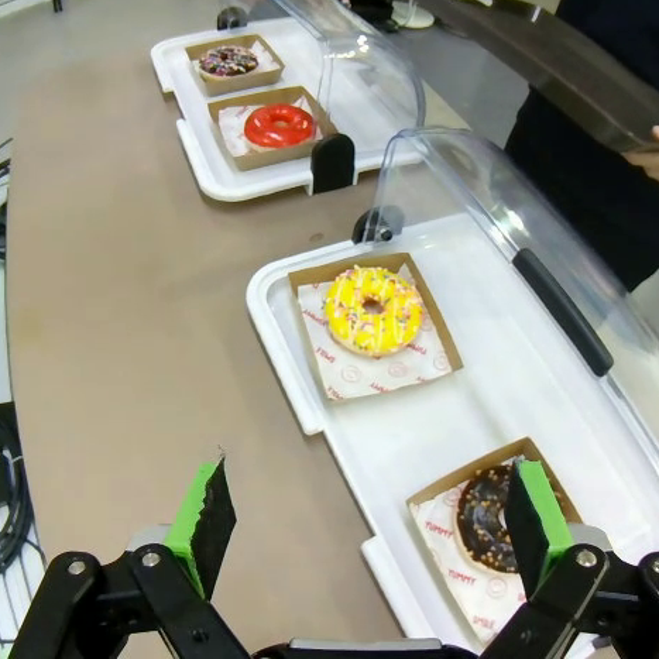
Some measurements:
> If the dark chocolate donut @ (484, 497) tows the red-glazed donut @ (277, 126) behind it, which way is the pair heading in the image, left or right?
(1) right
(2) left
(1) right
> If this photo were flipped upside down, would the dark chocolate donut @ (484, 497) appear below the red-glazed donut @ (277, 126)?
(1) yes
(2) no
(2) no
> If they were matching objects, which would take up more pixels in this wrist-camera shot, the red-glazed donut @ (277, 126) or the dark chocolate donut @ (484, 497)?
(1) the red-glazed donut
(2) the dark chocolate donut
(2) the dark chocolate donut
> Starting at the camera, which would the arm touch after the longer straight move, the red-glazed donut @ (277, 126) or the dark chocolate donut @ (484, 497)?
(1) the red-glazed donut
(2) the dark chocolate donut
(1) the red-glazed donut
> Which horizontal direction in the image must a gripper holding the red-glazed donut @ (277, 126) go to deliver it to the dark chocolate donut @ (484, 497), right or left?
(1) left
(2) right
(2) right
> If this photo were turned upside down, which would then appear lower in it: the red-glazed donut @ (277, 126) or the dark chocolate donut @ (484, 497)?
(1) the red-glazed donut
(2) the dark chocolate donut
(1) the red-glazed donut
